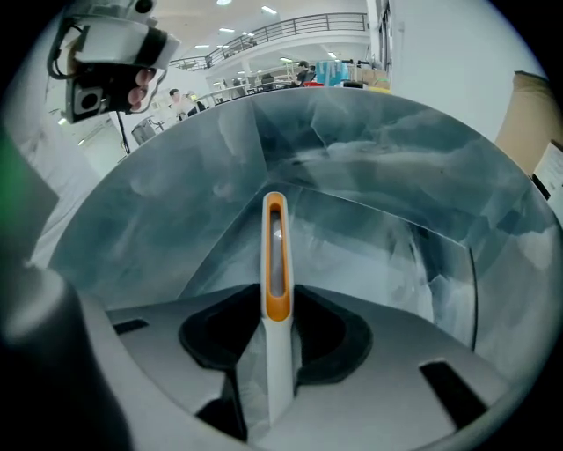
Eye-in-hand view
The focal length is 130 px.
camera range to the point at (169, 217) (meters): 0.089
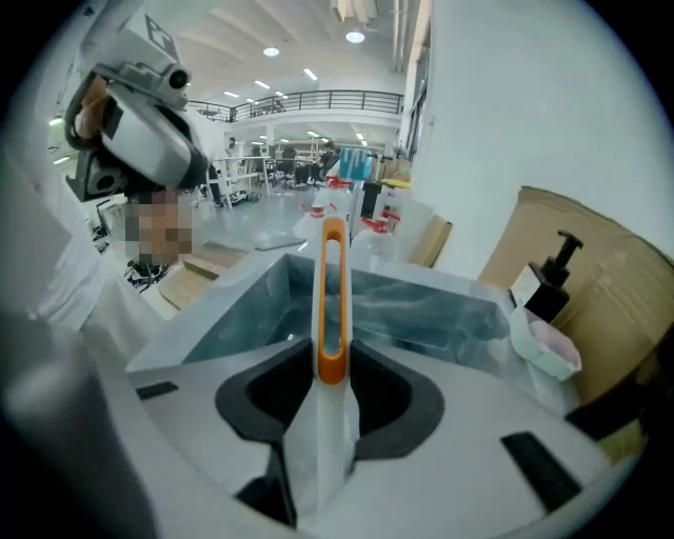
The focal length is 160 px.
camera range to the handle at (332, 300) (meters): 0.256
